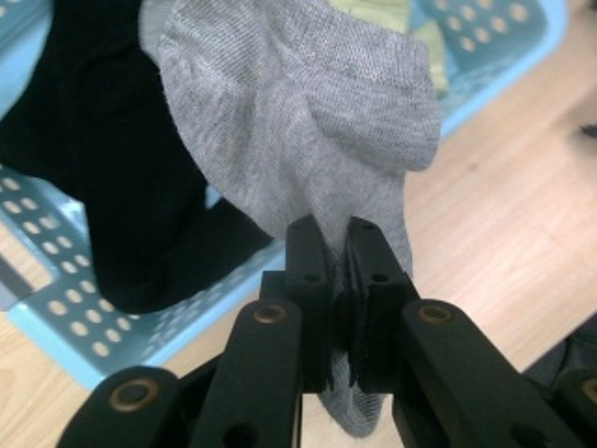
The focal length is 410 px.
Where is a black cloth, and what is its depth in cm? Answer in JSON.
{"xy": [86, 135], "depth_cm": 24.3}
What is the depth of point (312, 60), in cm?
10.3
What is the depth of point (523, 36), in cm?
21.0
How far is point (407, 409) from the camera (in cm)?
7.4
